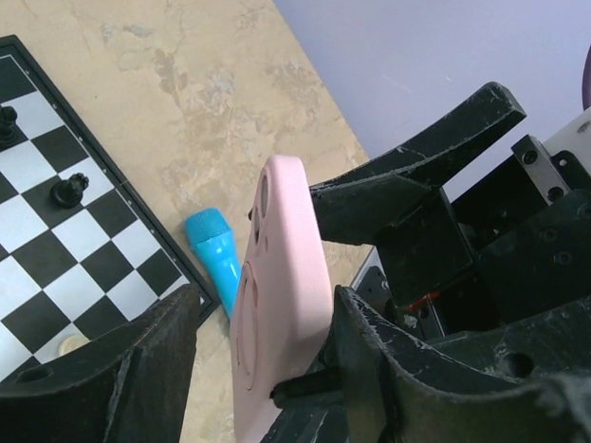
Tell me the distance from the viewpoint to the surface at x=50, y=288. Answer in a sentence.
The surface at x=50, y=288 is at a depth of 32.5 cm.

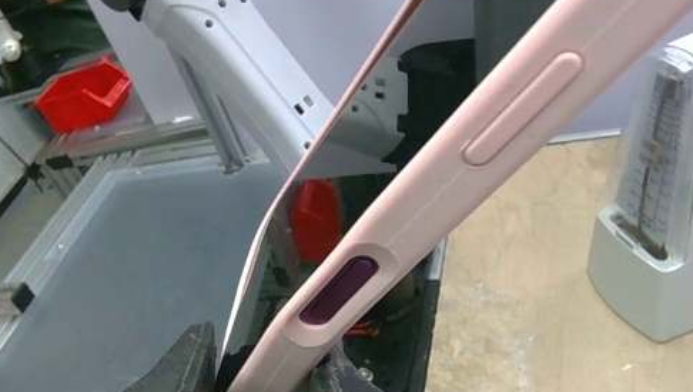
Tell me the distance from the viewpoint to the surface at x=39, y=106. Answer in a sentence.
The surface at x=39, y=106 is at a depth of 125.8 cm.

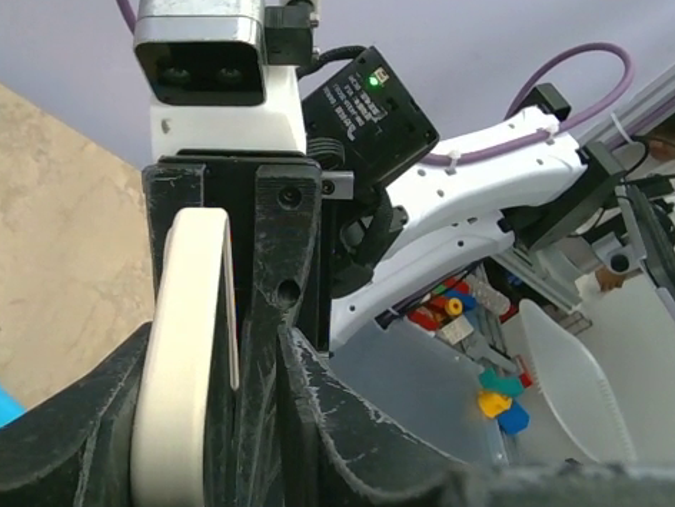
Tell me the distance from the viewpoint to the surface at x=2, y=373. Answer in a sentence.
The surface at x=2, y=373 is at a depth of 48.7 cm.

